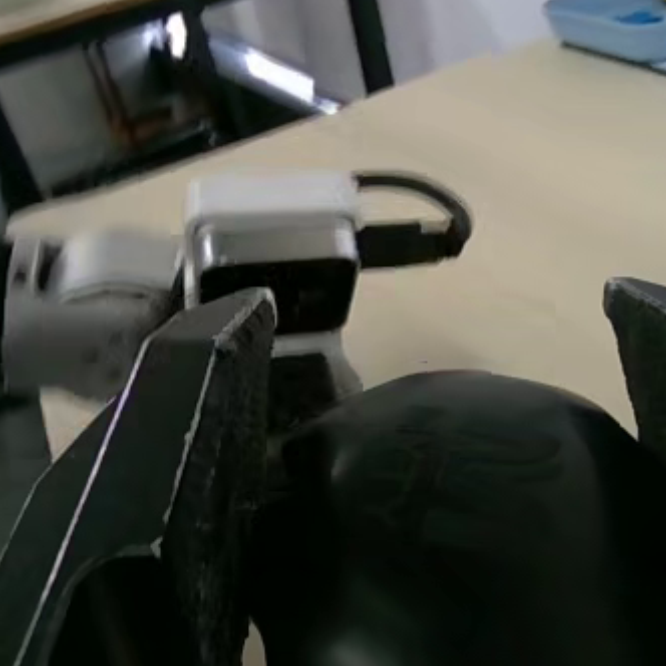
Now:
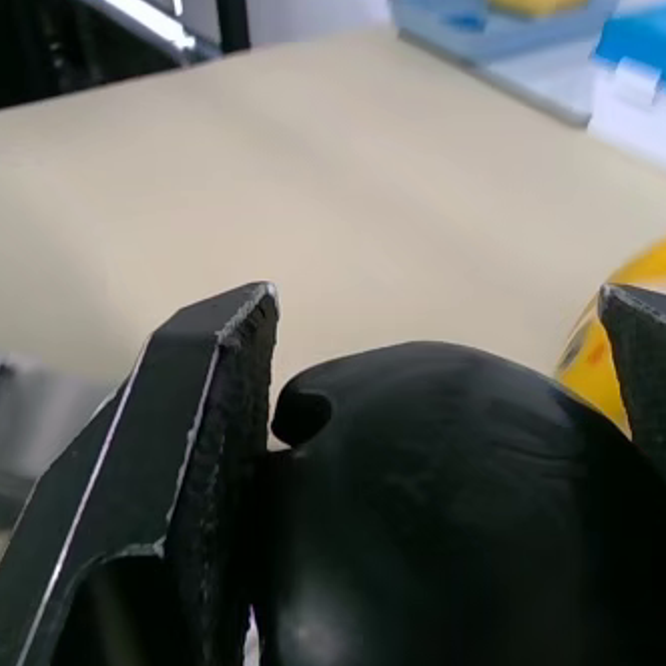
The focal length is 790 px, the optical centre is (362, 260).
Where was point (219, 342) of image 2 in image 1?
on the gripper
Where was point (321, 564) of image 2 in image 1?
on the gripper
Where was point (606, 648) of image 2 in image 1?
on the gripper
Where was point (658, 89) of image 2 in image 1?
out of view
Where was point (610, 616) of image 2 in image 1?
on the gripper
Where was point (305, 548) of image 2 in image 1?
on the gripper
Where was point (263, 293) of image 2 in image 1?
on the gripper
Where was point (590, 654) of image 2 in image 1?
on the gripper
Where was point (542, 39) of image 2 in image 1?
out of view
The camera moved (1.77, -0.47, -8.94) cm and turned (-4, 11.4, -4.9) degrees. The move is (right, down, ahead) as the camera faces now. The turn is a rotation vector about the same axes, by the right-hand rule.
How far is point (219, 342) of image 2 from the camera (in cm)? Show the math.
Match in image 1: it moves with the camera, so can't triangulate
Depth by eye ≈ 7.5 cm
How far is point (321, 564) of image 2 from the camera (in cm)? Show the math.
Match in image 1: it moves with the camera, so can't triangulate
Depth by eye ≈ 6.9 cm
